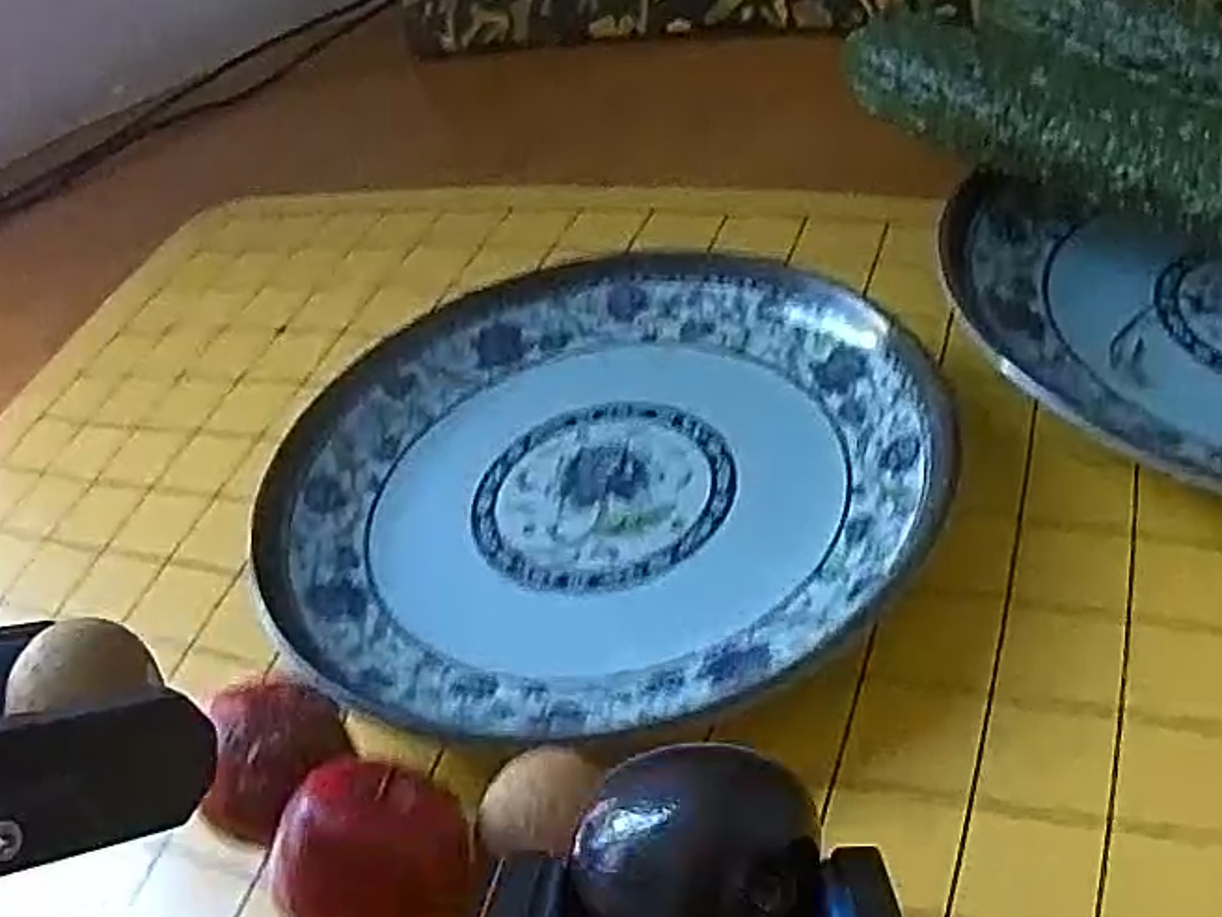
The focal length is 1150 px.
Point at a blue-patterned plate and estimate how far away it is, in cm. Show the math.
Location: (597, 502)
Endpoints: (254, 565), (953, 433)
Size in the image = sqrt((953 - 254)^2 + (565 - 433)^2) = 711 px
Real size ≈ 14.5 cm
Depth = focal length * real size / size in the image = 1150 * 14.5 / 711 = 23.5 cm
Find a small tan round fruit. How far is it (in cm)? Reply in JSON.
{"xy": [79, 660], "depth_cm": 14.0}
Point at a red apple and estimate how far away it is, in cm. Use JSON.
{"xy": [369, 847], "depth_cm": 16.1}
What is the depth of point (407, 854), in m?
0.16
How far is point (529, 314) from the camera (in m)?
0.28
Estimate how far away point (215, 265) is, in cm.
35.2
